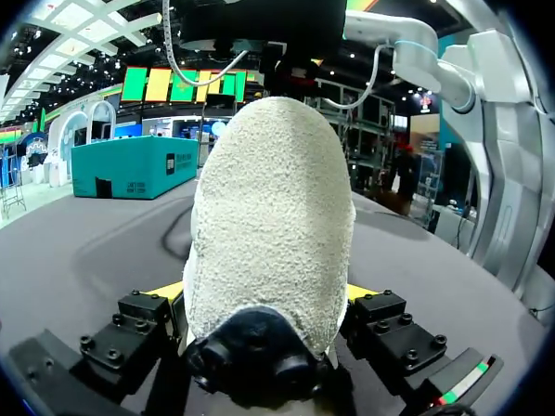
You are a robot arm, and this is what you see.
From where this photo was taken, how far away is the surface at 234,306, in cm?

It's roughly 6 centimetres from the lens.

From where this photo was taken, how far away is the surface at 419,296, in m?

Close to 0.15 metres.

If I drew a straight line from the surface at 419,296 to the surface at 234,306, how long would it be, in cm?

Just about 19 centimetres.

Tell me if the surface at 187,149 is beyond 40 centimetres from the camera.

yes

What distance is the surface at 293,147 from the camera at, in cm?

7 centimetres from the camera.

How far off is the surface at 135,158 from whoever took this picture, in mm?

Looks like 332 millimetres.

